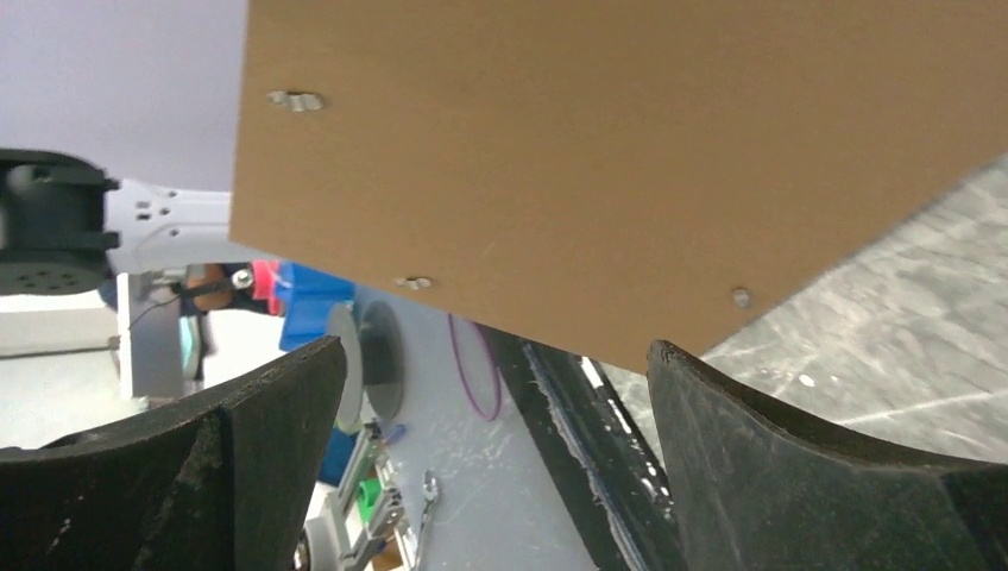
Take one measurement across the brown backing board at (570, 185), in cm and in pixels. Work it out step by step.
True size ≈ 34.8 cm
Opposite edges: (235, 185), (951, 185)
Size in pixels = 951 - 235 = 716 px
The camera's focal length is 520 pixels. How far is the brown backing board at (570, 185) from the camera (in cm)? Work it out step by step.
Depth = focal length × true size / size in pixels = 520 × 34.8 / 716 = 25.3 cm
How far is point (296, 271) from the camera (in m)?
0.922
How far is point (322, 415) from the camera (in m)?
0.131
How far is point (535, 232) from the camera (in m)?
0.278
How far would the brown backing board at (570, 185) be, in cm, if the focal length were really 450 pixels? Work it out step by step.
Depth = focal length × true size / size in pixels = 450 × 34.8 / 716 = 21.9 cm
